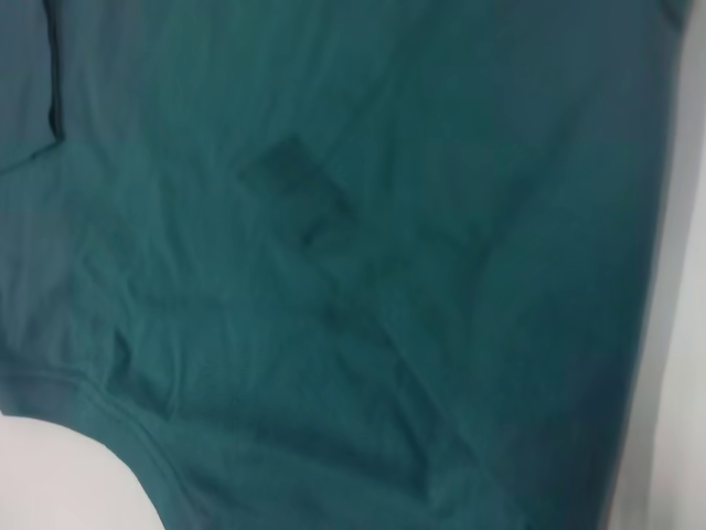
What distance separates the point at <429, 160> from the camera? Answer: roughly 24.7 cm
Report the depth value at the point at <517, 116>. Answer: roughly 23.0 cm
Is the point at <405, 192> or is the point at <36, 498> the farther one from the camera? Answer: the point at <36, 498>
